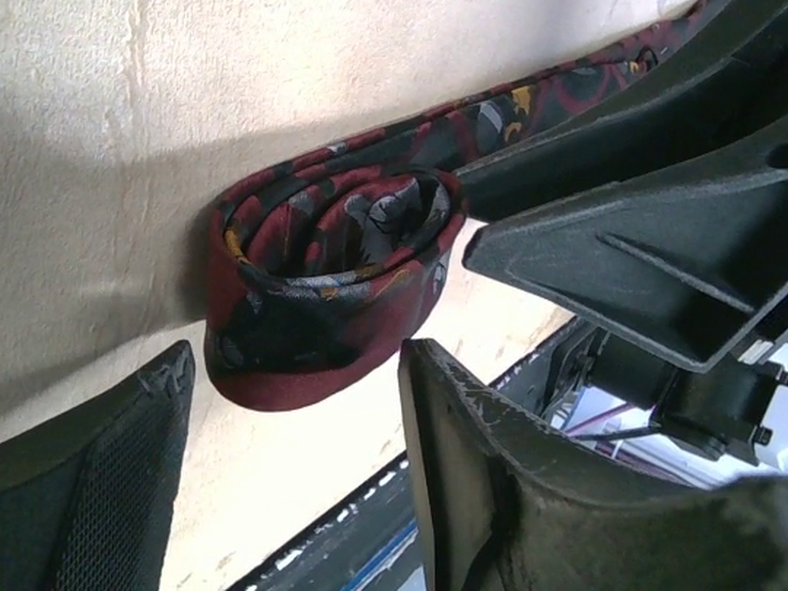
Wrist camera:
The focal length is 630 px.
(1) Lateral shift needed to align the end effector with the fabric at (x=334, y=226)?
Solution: 0.2 in to the right
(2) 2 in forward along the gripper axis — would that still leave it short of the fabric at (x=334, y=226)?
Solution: nope
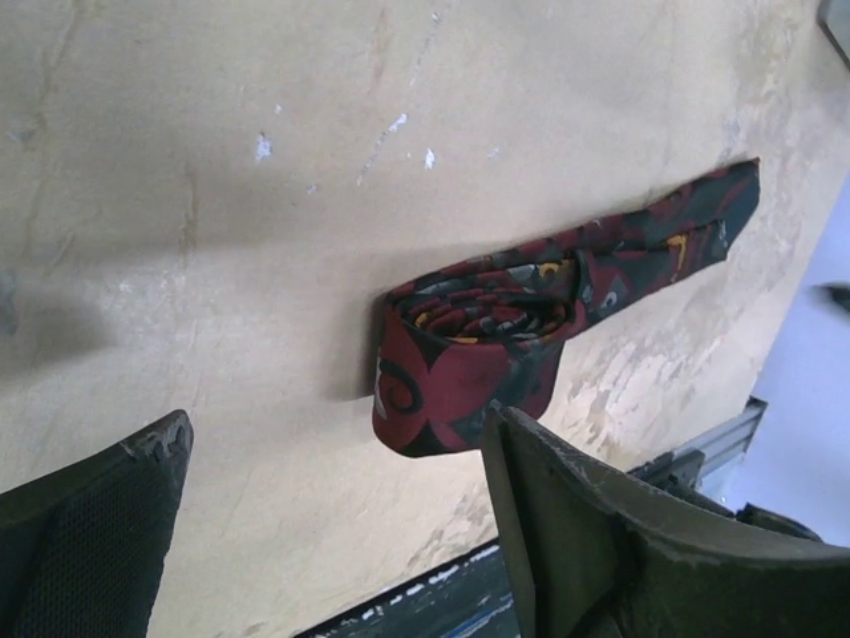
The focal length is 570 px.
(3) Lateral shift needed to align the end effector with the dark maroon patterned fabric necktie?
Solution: 2.1 in to the right
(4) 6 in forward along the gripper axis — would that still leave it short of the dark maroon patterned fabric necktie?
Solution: nope
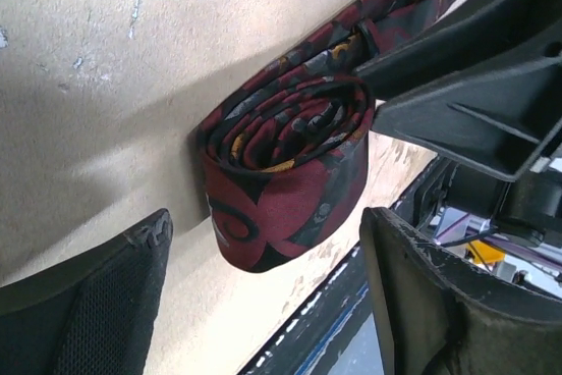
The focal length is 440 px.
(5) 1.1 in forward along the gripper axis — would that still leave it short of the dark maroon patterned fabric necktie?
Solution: yep
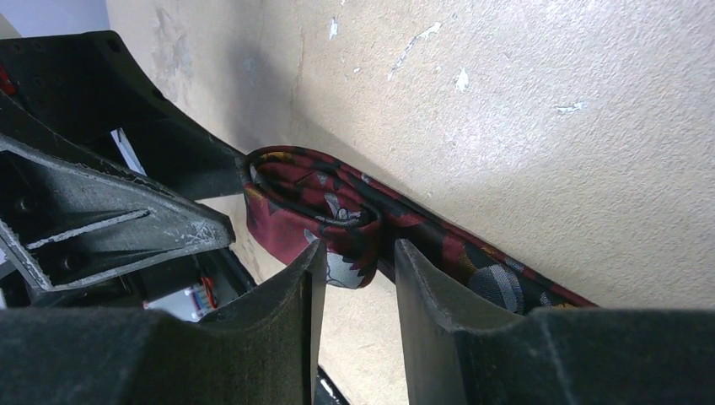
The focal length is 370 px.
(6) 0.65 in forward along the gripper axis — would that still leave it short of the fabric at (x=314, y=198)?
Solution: yep
